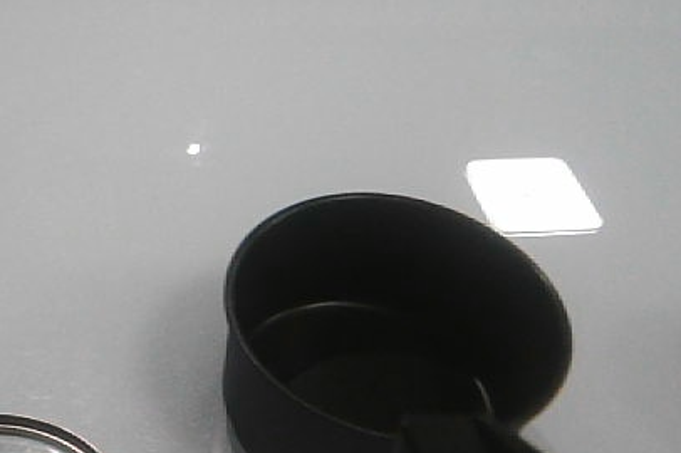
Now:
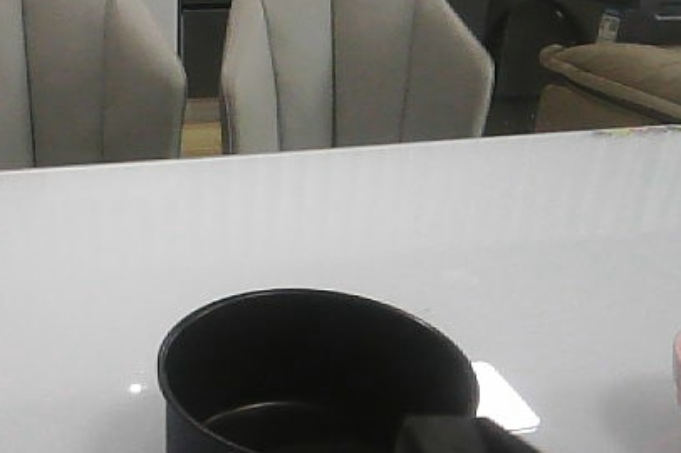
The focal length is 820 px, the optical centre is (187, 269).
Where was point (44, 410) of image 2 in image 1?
[100, 286]
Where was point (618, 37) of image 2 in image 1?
out of view
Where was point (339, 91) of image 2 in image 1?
out of view
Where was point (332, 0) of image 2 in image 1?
out of view
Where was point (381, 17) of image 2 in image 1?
out of view
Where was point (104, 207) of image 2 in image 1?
[173, 27]
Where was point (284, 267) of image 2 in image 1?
[365, 123]
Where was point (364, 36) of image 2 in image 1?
out of view
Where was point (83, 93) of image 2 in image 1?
out of view
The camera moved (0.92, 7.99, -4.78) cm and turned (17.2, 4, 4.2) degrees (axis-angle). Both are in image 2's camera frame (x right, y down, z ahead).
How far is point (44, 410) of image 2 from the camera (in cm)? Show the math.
Match in image 1: (100, 286)
Lens distortion: small
Corrected for the turn = (100, 286) rotated by (-17.2, -4, -4.2) degrees = (46, 552)
Disparity in y = 552 - 410 = 142 px
Pixels from centre = 552 - 269 = 283 px
Depth = (focal length * move down - pixels from centre * move ahead) / disparity = (820 * 7.99 - 283 * (-4.78)) / 142 = (6551.8 - (-1352.74)) / 142 = 7904.54 / 142 = 55.7 cm
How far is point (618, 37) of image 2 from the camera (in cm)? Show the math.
Match in image 1: out of view, so can't triangulate
Depth ≈ 193.5 cm
